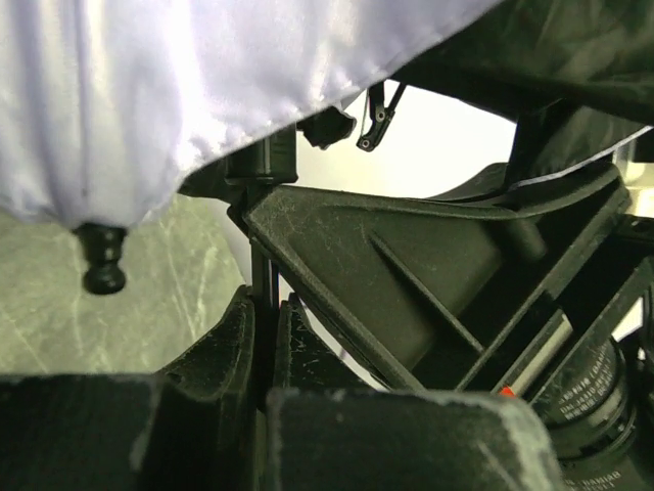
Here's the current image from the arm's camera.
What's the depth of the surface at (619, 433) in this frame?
About 171 mm
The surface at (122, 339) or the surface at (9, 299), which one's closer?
The surface at (9, 299)
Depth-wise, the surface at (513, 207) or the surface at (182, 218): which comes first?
The surface at (513, 207)
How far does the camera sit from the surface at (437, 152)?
About 534 mm
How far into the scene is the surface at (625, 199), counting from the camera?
About 148 mm
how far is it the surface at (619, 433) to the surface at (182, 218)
About 474 mm
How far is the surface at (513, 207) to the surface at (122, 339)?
About 376 mm
